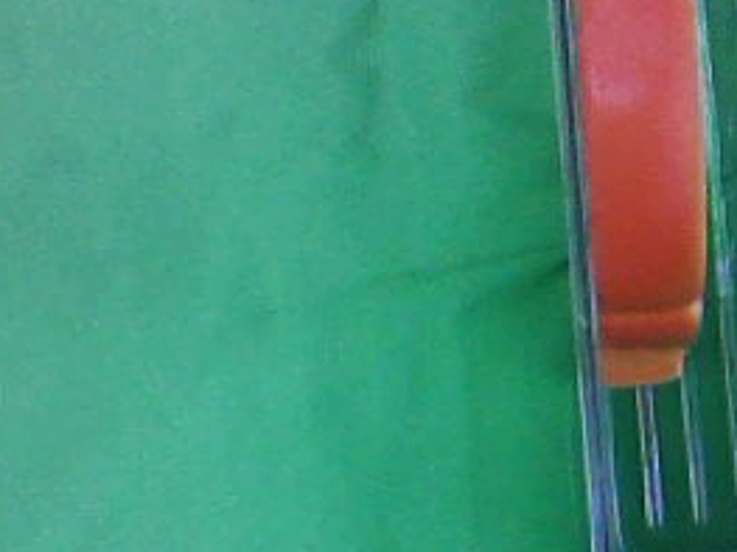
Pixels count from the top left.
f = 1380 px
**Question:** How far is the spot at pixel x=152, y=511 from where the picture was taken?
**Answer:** 336 millimetres

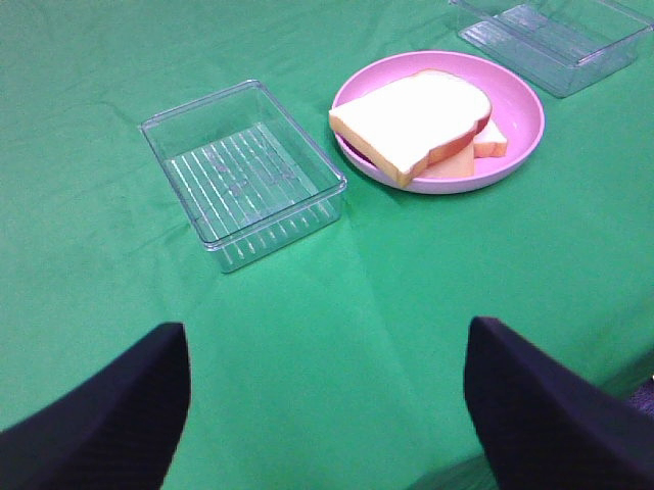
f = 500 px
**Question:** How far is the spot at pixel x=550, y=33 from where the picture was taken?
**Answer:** 647 millimetres

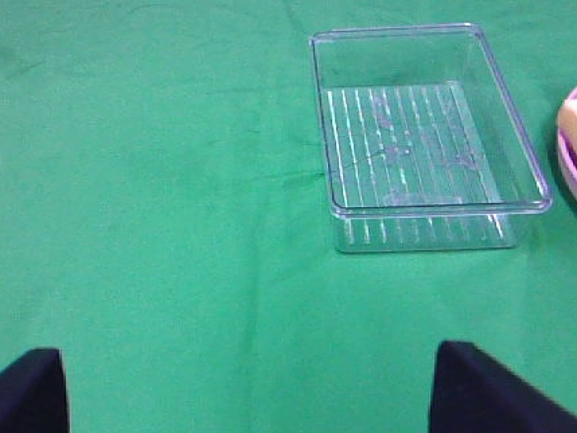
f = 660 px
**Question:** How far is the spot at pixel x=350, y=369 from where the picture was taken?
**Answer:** 390 millimetres

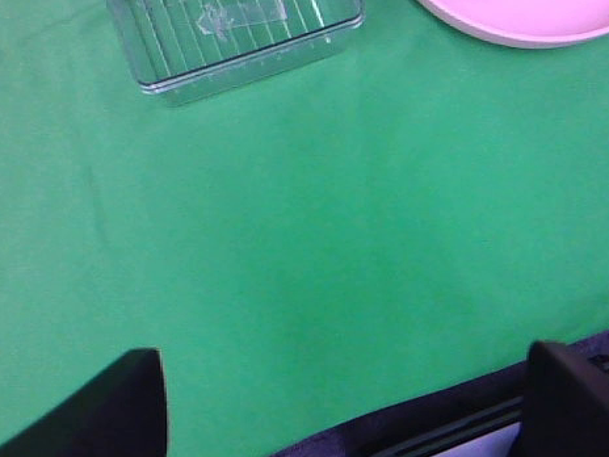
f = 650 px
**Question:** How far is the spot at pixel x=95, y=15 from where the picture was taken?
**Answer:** 408 millimetres

